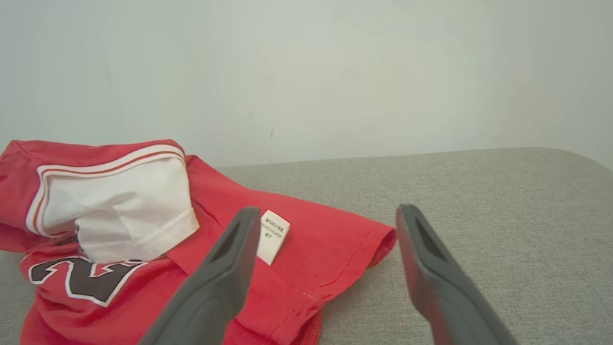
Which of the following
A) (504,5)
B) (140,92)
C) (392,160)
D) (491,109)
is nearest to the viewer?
(392,160)

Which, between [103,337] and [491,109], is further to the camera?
[491,109]

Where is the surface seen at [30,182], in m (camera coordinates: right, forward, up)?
(-0.222, 0.289, -0.008)

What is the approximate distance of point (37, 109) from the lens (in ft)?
2.280

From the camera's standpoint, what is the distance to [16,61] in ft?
2.174

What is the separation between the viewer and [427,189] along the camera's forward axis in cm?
36.6

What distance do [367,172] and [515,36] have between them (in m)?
0.377

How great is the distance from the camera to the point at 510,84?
580 mm

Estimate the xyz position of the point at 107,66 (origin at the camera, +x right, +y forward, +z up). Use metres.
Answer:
(-0.352, 0.651, 0.186)

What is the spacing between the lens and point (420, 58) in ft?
1.919

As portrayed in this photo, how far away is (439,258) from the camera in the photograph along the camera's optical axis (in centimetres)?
8.5

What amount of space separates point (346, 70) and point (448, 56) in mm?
177

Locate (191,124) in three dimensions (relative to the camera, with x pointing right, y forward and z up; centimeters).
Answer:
(-21.5, 67.5, 9.0)

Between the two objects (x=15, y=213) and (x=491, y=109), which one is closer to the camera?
(x=15, y=213)

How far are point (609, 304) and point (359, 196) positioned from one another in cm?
23.3

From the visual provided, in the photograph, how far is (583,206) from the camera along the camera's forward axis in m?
0.309

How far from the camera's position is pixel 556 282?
225 mm

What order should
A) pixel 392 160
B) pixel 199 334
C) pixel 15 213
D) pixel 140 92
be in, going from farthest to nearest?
pixel 140 92 > pixel 392 160 > pixel 15 213 > pixel 199 334

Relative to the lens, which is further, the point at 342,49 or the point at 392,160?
the point at 342,49

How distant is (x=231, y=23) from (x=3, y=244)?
449 millimetres

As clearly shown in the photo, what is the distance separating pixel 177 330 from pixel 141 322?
190 mm

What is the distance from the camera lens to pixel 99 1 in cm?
60.9

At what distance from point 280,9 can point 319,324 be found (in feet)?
1.722
